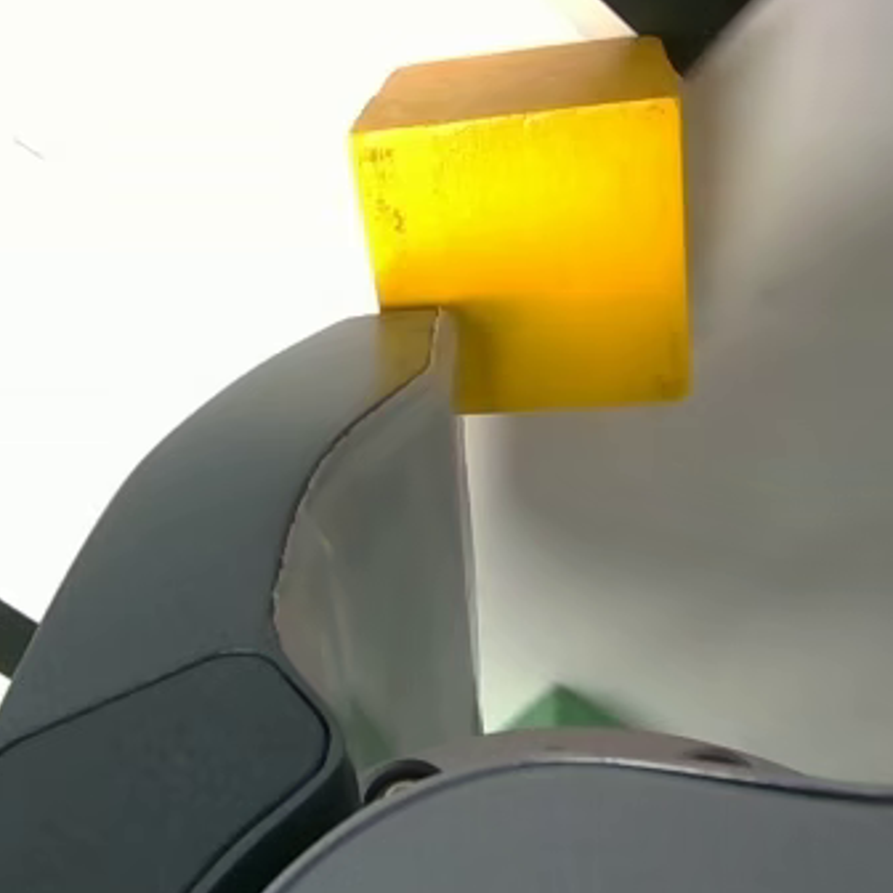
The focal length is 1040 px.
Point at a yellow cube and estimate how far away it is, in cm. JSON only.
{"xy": [522, 176], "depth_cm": 12.0}
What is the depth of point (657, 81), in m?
0.12
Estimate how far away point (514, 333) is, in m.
0.13
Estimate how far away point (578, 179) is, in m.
0.12
